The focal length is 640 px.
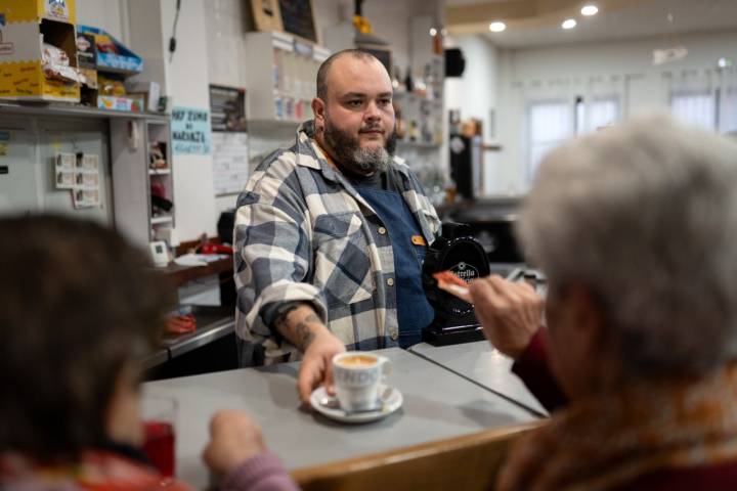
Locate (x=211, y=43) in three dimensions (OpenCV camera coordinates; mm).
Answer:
(-1009, -1299, 4133)

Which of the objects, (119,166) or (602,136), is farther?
(119,166)

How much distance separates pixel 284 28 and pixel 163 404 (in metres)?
4.12

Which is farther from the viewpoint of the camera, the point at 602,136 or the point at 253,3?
the point at 253,3

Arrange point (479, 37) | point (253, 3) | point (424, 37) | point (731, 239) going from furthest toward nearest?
1. point (479, 37)
2. point (424, 37)
3. point (253, 3)
4. point (731, 239)

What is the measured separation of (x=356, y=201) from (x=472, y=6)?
6788mm

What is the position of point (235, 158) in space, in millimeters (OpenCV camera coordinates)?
(-914, -604, 4438)

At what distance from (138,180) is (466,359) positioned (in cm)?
233

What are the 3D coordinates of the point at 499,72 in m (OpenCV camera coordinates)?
(2.41, -3.21, 11.88)

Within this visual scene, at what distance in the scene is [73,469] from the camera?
2.34 feet

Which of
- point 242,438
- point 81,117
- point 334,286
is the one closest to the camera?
point 242,438

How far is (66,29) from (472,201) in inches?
242

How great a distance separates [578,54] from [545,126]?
1.38 m

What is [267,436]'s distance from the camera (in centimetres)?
121

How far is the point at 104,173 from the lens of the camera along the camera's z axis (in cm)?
346

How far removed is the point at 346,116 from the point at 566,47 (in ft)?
33.7

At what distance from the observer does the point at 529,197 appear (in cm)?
82

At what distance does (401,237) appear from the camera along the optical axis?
223 centimetres

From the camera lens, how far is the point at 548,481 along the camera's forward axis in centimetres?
80

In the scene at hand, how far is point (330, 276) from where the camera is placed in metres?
2.02

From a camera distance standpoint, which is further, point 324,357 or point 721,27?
point 721,27

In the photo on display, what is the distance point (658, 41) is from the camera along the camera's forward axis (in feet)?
35.8

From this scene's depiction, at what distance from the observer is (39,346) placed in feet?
2.14
